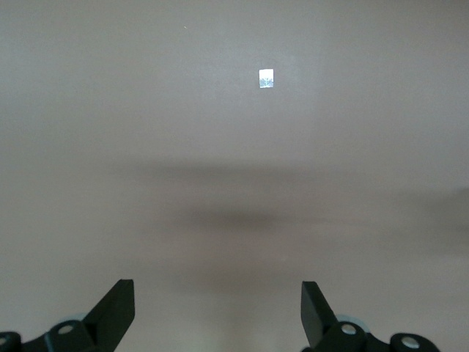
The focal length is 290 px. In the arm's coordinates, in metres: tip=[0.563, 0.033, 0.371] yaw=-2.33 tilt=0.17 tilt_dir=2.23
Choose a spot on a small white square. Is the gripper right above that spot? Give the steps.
Small white square: at (266, 75)
Going straight down, the gripper lands at: (236, 161)
Error right in the picture ≈ 0.056 m
Error up in the picture ≈ 0.152 m
Picture right, in the arm's axes = (cos(yaw), sin(yaw)) = (cos(-2.33), sin(-2.33)) = (-0.688, -0.725)
Picture up, in the arm's axes = (-sin(yaw), cos(yaw)) = (0.725, -0.688)
Move = error right × picture right + error up × picture up = 0.056 × (-0.688, -0.725) + 0.152 × (0.725, -0.688) = (0.072, -0.145) m
Target = tip + move = (0.563, 0.033) + (0.072, -0.145) = (0.635, -0.112) m
Length of the move = √(0.072² + (-0.145)²) = 0.162 m
Lined up (within 0.02 m)? 0.162 ≥ 0.02, so no
